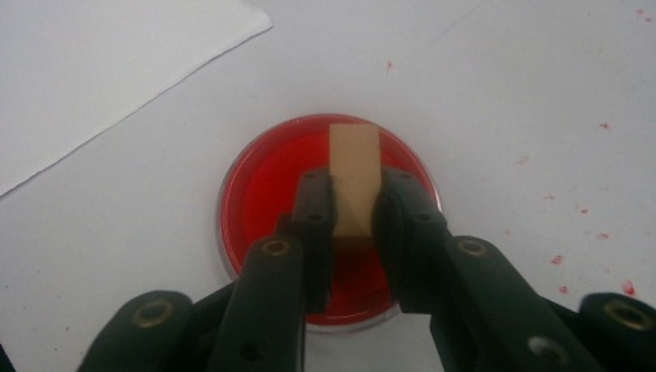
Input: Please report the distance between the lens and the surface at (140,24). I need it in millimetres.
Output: 162
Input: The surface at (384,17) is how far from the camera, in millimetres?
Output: 170
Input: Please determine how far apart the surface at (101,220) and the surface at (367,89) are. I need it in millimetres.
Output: 122
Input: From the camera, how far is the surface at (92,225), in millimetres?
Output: 126
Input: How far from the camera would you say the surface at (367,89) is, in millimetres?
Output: 154
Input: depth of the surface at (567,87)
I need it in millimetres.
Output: 160
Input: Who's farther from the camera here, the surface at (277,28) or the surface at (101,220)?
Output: surface at (277,28)
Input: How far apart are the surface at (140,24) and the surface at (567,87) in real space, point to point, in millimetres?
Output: 208
